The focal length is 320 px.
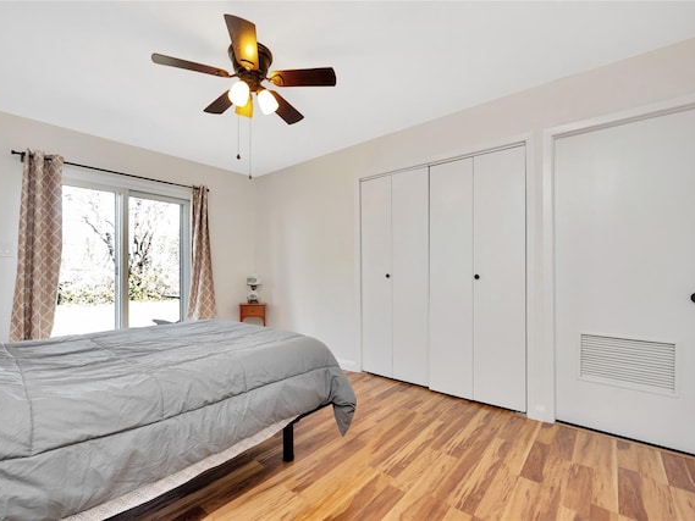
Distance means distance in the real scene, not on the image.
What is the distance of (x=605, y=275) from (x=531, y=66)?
150cm

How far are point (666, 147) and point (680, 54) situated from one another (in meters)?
0.55

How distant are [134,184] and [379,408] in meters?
3.42

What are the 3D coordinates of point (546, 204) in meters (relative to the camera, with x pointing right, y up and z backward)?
(1.45, 0.41, -2.39)

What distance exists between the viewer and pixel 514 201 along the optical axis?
8.30ft

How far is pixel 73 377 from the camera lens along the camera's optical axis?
118 centimetres

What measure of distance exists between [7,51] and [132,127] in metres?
1.06

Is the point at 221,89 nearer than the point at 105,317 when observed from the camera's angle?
Yes

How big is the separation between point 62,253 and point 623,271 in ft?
15.2

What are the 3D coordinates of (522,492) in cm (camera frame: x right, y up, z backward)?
(87, -116, -162)

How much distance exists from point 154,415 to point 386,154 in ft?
9.58

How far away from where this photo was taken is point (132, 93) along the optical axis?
2.38 meters

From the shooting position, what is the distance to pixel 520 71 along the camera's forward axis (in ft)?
7.40

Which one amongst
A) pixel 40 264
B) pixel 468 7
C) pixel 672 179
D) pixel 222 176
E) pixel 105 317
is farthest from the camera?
pixel 222 176

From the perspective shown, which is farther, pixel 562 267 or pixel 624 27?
pixel 562 267

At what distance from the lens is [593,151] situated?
2279mm

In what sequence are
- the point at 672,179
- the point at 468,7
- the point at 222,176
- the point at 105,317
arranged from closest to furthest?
the point at 468,7
the point at 672,179
the point at 105,317
the point at 222,176

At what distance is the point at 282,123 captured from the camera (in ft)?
9.68

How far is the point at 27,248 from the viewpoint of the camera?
2.64 meters

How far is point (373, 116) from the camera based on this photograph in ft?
9.38

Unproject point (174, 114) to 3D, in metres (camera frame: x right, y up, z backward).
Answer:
(-1.52, 1.28, -2.71)

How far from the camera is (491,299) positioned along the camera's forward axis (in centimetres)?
263
